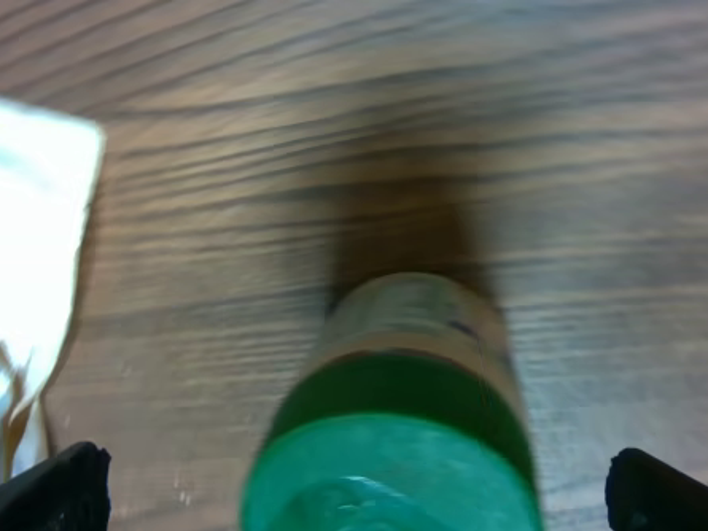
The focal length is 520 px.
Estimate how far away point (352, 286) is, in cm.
18.0
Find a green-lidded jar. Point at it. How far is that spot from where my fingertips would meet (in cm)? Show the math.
Where the fingertips would meet: pixel (369, 472), depth ~ 9.5 cm
Green-lidded jar: pixel (392, 484), depth ~ 9.7 cm
Ahead = object depth - fingertip depth = 9.7 - 9.5 = 0.2 cm
Right of the fingertips ~ 0.4 cm
Down from the fingertips ~ 0.3 cm
Total distance = sqrt(ahead**2 + right**2 + down**2) = sqrt(0.2**2 + 0.4**2 + 0.3**2) = 0.5 cm
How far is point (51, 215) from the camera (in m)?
0.18
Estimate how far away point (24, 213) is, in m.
0.17
